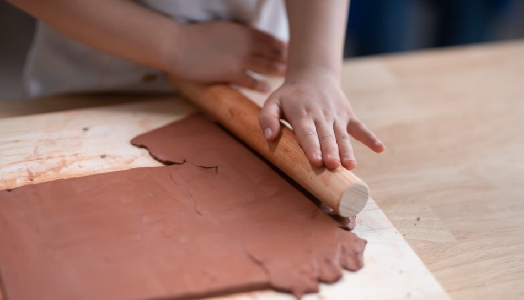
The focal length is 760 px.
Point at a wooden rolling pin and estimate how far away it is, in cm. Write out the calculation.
Location: (277, 150)
Edge pixels: (171, 77), (363, 208)
Size in the image = sqrt((363 - 171)^2 + (208 - 77)^2) = 232 px
Real size ≈ 23.0 cm
Distance from the camera = focal length * real size / size in the image = 760 * 23.0 / 232 = 75.3 cm
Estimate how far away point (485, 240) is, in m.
0.740
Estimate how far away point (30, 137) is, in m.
0.797
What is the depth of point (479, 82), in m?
1.040
